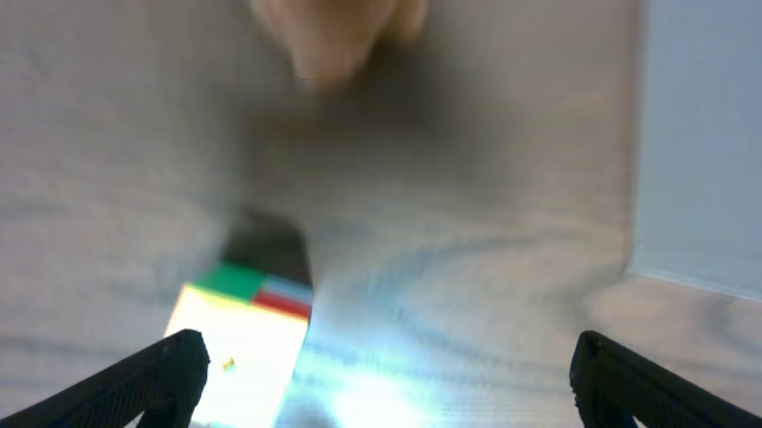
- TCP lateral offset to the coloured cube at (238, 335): left by 5.6 cm
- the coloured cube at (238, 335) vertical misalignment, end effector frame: down by 3.7 cm
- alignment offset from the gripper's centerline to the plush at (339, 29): left by 1.7 cm and up by 7.1 cm
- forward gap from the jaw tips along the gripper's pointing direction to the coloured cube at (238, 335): 4.4 cm
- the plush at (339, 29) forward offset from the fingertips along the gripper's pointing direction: 10.8 cm
